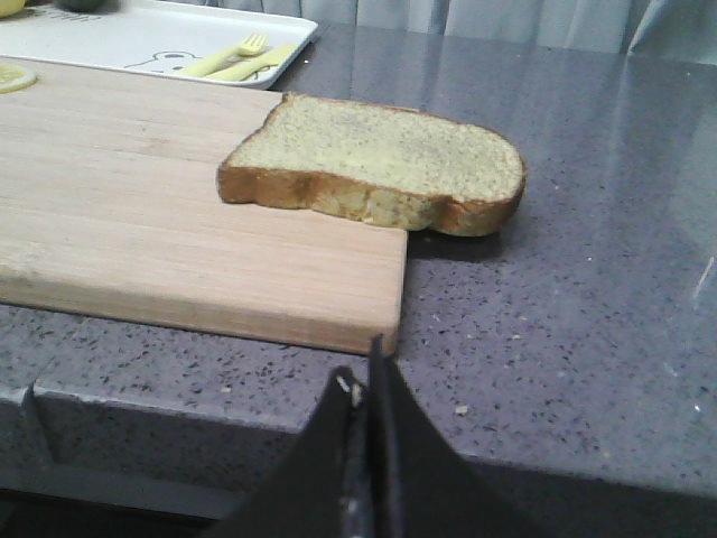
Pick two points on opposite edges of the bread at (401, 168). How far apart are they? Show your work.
True size ~ 14.2 cm
Opposite edges: (241, 144), (523, 187)
Size in pixels = sqrt((523 - 241)**2 + (187 - 144)**2) = 285 px
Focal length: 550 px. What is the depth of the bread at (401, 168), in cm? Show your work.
Depth = focal length * true size / size in pixels = 550 * 14.2 / 285 = 27.4 cm
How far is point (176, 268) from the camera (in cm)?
21.5
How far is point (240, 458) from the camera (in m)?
0.184
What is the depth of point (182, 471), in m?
0.190
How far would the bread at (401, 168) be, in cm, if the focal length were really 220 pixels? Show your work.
Depth = focal length * true size / size in pixels = 220 * 14.2 / 285 = 11.0 cm
